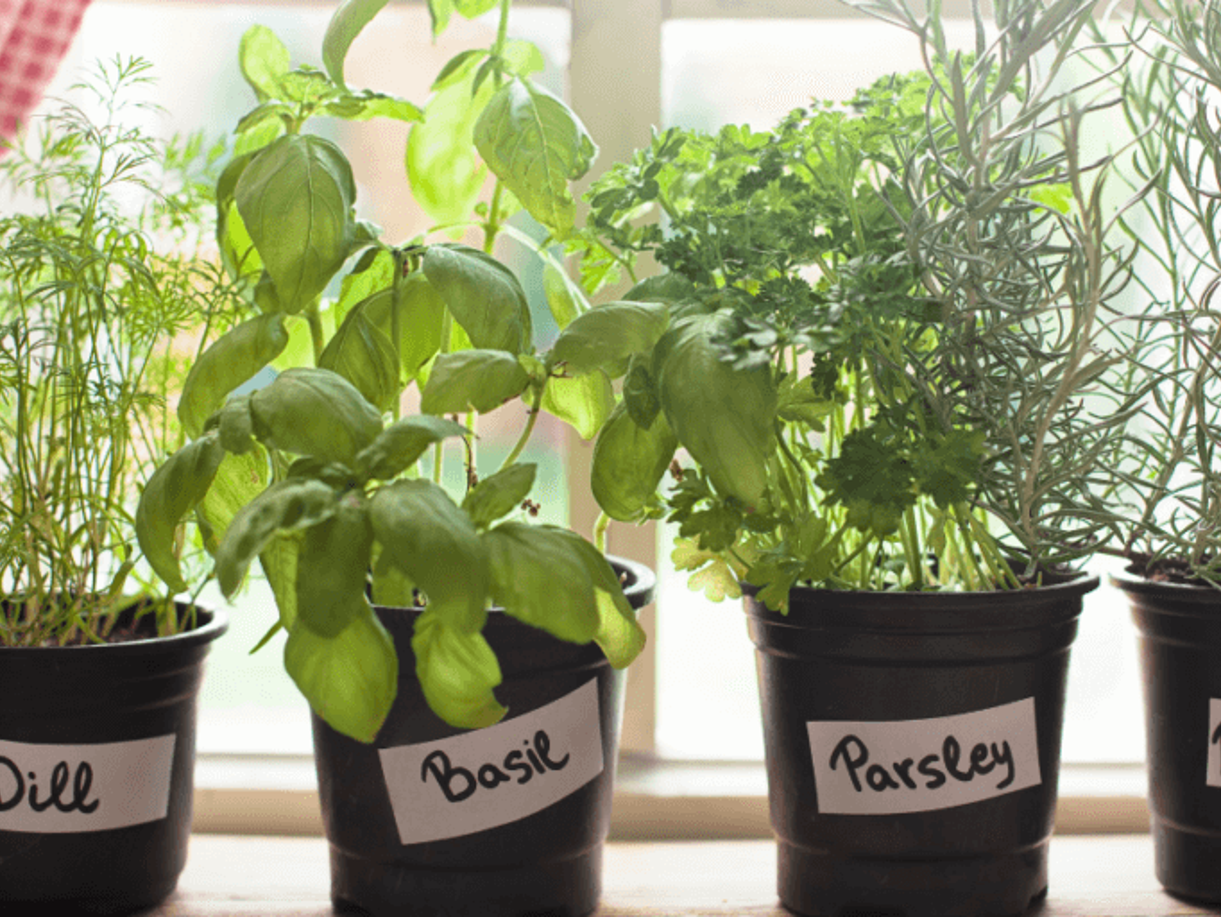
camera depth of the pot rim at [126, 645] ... 54.9 cm
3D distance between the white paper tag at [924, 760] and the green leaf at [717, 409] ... 16.3 cm
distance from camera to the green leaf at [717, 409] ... 47.0 cm
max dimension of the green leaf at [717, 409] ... 5.9 cm
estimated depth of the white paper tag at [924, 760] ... 55.0 cm
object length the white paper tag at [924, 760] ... 7.9 cm
